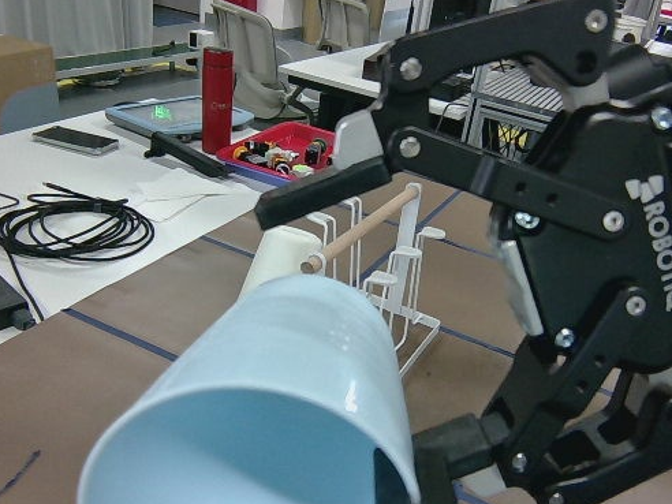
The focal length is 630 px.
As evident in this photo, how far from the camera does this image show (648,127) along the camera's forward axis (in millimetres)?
161

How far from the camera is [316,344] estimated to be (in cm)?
14.8

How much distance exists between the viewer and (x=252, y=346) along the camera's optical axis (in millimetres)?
145

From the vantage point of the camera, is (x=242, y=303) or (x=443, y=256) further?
(x=443, y=256)

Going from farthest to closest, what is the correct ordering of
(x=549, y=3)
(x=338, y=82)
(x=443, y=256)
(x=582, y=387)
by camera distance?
(x=338, y=82), (x=443, y=256), (x=582, y=387), (x=549, y=3)

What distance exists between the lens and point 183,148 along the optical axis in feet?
4.396

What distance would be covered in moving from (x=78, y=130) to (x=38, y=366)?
0.909 metres

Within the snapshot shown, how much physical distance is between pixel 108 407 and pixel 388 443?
0.536m

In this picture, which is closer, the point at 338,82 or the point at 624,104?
the point at 624,104

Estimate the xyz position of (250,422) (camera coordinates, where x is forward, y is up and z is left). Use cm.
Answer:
(19.4, -5.2, 2.6)

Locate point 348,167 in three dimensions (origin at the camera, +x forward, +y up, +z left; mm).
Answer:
(164, 22, -3)

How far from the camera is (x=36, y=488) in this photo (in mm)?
522

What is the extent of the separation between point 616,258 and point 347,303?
76mm

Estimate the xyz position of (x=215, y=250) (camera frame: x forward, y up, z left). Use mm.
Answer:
(894, 2, 168)

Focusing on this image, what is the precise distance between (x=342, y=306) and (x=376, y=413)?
48mm

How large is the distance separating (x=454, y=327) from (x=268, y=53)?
189.3 centimetres

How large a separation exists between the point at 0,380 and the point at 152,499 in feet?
1.792

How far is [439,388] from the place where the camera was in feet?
2.253

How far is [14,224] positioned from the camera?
3.386ft

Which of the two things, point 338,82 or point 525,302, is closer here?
point 525,302

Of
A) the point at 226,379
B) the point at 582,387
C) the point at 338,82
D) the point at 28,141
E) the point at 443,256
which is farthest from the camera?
the point at 338,82

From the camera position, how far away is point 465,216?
1103 mm

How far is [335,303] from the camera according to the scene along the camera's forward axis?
0.591 feet
